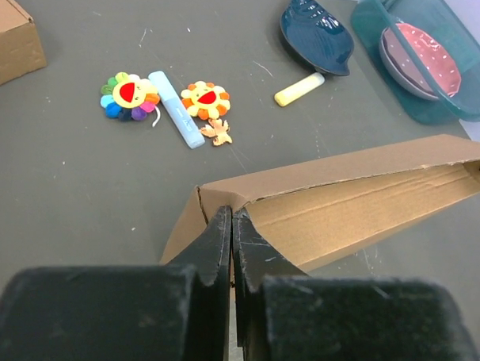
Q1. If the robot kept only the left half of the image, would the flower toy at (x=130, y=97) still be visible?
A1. Yes

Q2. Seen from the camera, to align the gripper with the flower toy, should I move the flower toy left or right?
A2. Right

